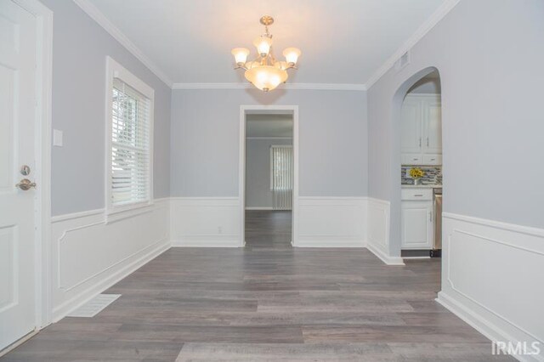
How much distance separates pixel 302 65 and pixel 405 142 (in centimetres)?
194

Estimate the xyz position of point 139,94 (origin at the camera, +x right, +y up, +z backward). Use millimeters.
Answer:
(-1639, 1070, -3344)

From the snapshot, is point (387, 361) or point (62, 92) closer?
point (387, 361)

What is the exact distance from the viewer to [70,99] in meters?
2.19

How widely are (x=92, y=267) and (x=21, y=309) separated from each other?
670 millimetres

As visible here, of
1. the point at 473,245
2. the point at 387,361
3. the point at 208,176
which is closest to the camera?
the point at 387,361

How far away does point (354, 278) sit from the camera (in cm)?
298

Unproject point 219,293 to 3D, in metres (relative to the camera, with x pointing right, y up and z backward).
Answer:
(-0.50, -1.08, -2.58)

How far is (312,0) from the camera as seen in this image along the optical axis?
2285 millimetres

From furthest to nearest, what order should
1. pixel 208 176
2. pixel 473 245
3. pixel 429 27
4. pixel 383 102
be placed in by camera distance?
pixel 208 176, pixel 383 102, pixel 429 27, pixel 473 245

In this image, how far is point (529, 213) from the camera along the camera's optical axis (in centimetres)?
160

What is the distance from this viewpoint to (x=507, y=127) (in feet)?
5.72

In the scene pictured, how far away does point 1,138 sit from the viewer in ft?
5.49

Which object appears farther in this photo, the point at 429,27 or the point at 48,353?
the point at 429,27

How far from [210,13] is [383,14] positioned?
1.59 metres

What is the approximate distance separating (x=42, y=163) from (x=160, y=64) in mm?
2173

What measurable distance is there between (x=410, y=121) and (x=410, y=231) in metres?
1.65

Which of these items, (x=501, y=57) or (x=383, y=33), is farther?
(x=383, y=33)

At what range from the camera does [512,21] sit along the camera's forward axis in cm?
171

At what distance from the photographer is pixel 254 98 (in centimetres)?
431

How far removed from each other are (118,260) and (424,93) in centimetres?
464

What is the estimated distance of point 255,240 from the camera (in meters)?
4.89

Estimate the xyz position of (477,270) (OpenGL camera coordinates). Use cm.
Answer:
(154, -67, -202)
